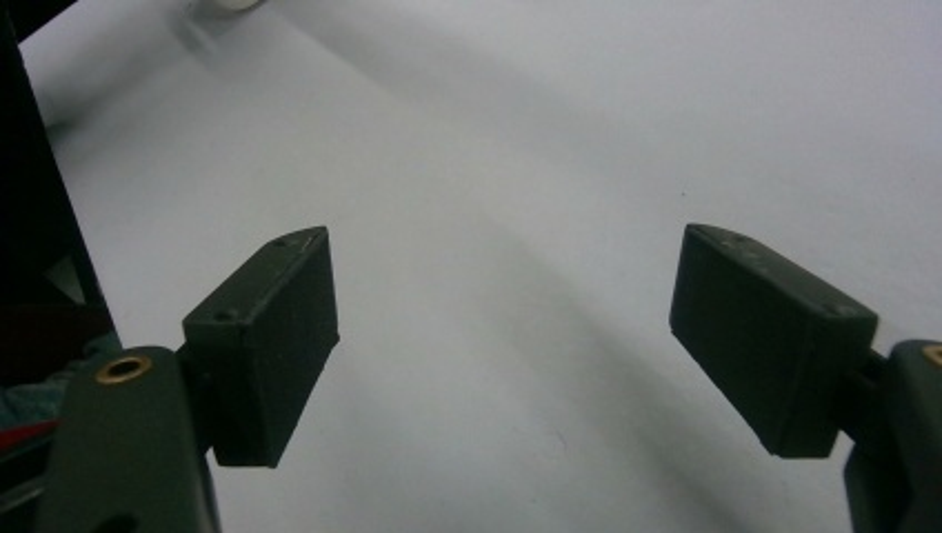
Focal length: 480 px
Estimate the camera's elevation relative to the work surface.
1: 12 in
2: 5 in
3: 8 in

2

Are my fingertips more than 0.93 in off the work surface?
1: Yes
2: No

1

